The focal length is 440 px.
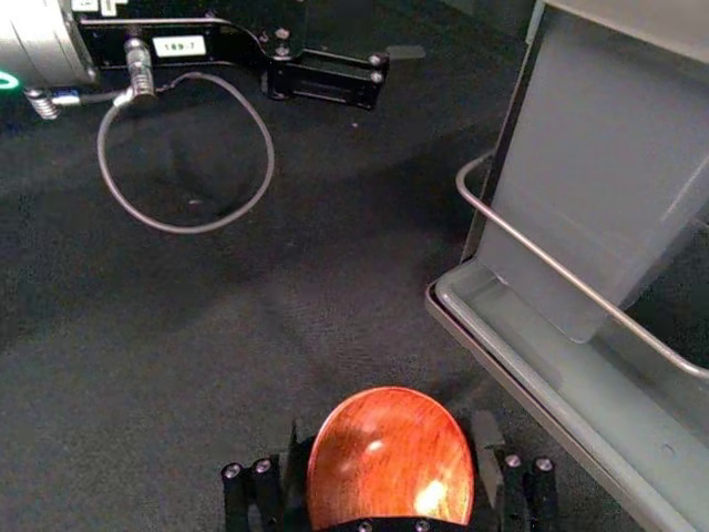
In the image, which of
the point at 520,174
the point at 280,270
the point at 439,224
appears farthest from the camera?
the point at 439,224

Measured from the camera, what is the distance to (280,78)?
0.201 metres

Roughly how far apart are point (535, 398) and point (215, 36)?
21.3 cm

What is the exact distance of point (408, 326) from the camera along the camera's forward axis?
23.0 centimetres

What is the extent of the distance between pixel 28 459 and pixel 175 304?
0.299 feet

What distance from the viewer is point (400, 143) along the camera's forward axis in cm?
33.5

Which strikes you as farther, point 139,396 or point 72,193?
point 72,193

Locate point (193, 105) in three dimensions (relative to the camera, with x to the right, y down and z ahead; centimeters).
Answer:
(-13.3, -13.3, 35.9)

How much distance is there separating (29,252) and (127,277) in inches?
2.67

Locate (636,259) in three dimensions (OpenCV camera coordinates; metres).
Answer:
(0.087, -0.002, 0.134)

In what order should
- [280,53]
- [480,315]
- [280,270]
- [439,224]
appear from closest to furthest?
[280,53] → [480,315] → [280,270] → [439,224]

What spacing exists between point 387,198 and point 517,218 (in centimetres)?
13.7

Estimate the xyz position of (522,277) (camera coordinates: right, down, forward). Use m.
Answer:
(0.069, 0.004, 0.179)

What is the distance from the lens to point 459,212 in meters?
0.288

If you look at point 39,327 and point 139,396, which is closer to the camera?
point 139,396

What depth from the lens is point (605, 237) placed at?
13.8 centimetres

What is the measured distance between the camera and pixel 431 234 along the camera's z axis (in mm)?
274

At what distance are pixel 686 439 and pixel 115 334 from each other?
10.62 inches

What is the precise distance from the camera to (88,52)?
174mm

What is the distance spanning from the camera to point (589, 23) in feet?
0.369

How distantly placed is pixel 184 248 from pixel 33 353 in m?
0.092

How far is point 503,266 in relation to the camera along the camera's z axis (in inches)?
7.36
